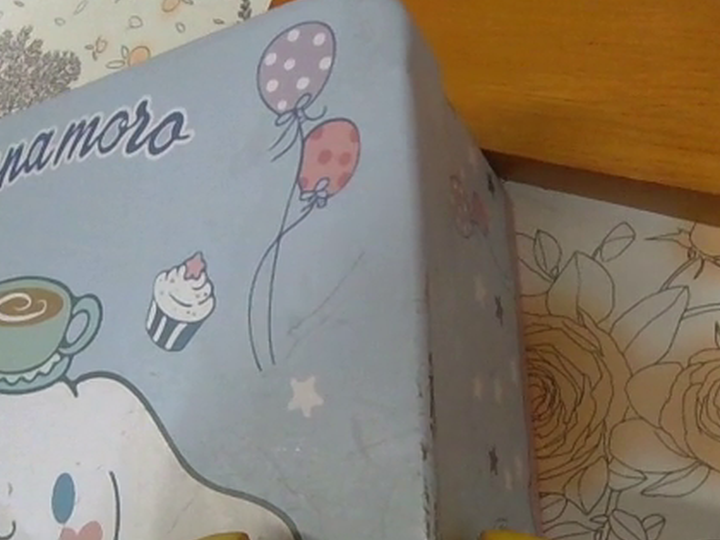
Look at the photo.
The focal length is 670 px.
> Compute the depth of pixel (388, 230) in camera coordinates.
9.8 cm or so.
> Of pixel (484, 408) and pixel (18, 79), is the latter farther from the camera? Write 1 for yes and 0 for no.
1
> How much distance separates the camera from pixel (191, 47)?
Close to 12.6 cm.
> Find the distance between pixel (470, 266) and the camera.
Close to 11.9 cm.
> 6 cm — is pixel (414, 326) closer than that to the camera? Write 1 for yes and 0 for no.
0
> depth from camera for pixel (165, 451)
Its depth is about 10.4 cm.
